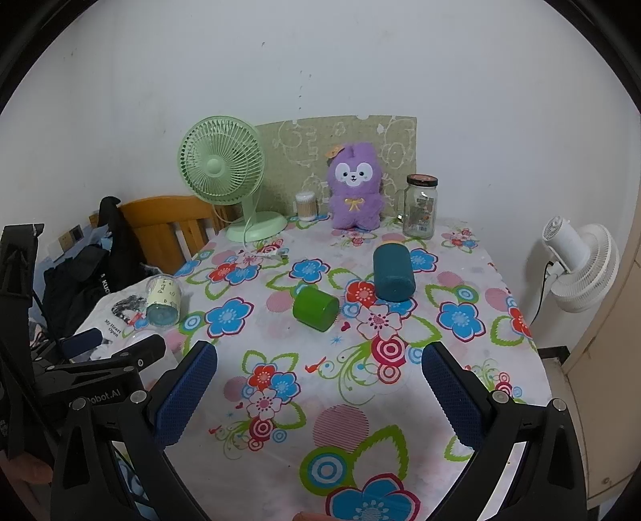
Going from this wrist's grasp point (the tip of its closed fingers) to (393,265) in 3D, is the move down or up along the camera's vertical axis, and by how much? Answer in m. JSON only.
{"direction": "up", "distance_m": 0.048}

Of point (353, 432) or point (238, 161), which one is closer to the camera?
point (353, 432)

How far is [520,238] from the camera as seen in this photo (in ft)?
1.96

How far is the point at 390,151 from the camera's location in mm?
576

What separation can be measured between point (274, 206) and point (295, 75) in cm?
40.6

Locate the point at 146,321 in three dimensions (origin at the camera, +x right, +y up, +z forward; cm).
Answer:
(-33.5, -9.3, 38.7)

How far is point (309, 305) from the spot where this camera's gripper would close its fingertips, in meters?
0.20

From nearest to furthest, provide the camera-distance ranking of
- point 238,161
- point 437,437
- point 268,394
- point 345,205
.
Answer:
point 437,437 < point 268,394 < point 238,161 < point 345,205

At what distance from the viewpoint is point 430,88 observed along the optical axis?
45.1cm

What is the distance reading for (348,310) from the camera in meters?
0.38

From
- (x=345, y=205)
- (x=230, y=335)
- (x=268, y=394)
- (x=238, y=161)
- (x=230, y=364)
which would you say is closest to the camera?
(x=268, y=394)

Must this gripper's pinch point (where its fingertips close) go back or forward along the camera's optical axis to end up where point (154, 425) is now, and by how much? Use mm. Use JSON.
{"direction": "back", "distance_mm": 75}

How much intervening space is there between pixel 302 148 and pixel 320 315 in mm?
504

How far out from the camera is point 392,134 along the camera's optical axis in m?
0.55

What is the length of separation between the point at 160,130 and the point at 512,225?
1.22 m

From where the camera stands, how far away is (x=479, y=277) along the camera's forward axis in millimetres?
404

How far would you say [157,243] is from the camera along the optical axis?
883 millimetres

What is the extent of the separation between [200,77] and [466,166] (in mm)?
837

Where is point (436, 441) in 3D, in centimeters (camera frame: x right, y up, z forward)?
(12.1, -17.4, 19.0)

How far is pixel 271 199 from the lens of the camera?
0.72 meters

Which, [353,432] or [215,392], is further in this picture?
[215,392]

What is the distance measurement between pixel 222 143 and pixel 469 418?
0.57 metres

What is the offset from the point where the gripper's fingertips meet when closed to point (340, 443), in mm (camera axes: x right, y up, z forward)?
(21, -137, 79)

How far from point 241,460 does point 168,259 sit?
0.96 meters

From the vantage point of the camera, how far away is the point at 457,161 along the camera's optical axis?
54.3 centimetres

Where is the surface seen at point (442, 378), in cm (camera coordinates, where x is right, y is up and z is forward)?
(5.3, -4.5, 8.9)

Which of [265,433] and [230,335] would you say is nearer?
[265,433]
